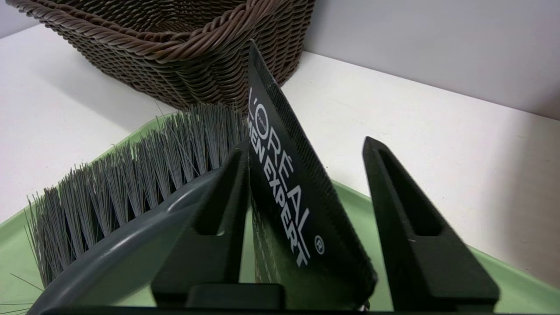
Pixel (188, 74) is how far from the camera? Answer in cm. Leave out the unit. 20.4
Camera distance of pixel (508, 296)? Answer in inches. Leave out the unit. 6.1
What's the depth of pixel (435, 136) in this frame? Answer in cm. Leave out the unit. 25.9
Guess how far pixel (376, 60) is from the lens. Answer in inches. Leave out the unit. 12.8
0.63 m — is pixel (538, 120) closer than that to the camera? yep
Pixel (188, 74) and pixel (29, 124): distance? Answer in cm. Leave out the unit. 22.1
